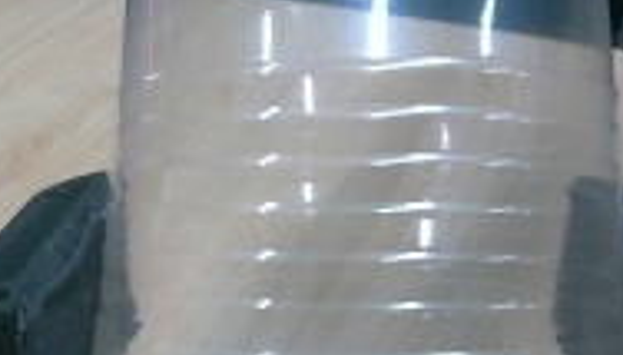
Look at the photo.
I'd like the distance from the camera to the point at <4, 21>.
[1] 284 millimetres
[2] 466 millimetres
2

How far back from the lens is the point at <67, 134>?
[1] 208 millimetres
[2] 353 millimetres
2

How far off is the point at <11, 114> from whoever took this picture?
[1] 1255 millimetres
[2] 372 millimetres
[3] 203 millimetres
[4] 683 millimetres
2

